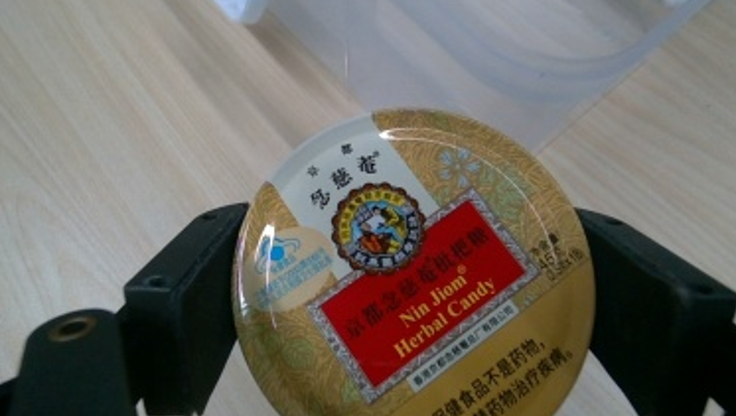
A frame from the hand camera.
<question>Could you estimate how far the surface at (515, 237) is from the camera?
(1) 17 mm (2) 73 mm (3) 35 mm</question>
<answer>(2)</answer>
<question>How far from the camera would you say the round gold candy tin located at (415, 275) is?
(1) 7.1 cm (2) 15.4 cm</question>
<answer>(1)</answer>
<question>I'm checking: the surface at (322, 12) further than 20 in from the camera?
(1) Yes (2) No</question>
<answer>(2)</answer>
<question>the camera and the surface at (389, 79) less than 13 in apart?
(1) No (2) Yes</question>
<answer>(2)</answer>
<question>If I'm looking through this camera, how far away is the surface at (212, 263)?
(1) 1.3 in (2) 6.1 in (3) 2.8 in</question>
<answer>(3)</answer>
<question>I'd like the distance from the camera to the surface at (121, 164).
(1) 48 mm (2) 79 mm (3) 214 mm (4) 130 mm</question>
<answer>(3)</answer>
